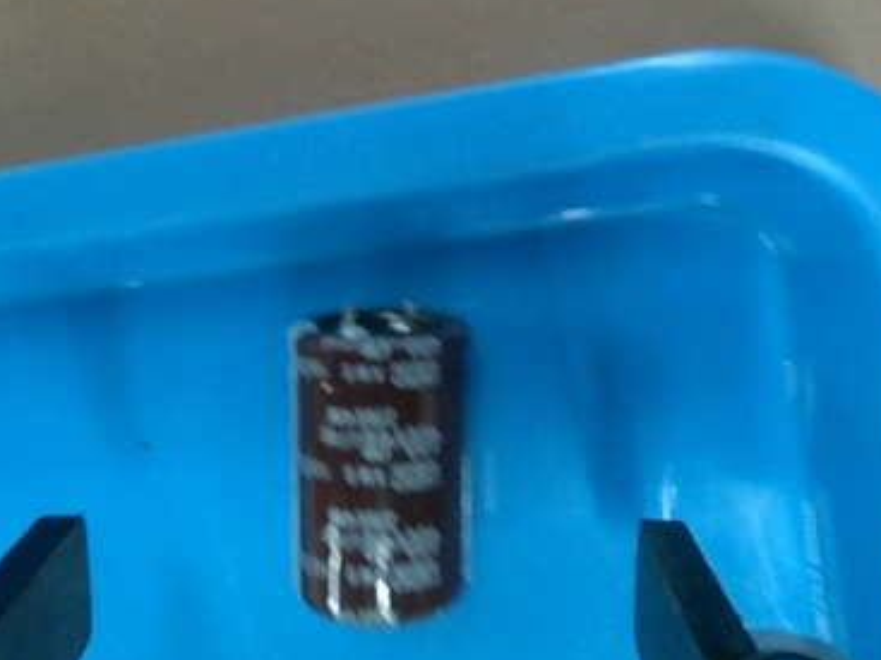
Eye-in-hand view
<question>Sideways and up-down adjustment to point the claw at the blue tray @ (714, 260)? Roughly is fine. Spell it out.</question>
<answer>sixty millimetres to the right / fifty-six millimetres up</answer>
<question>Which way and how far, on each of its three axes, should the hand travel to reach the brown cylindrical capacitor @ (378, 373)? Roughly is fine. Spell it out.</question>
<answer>four millimetres to the right / forty-one millimetres up / eighteen millimetres back</answer>
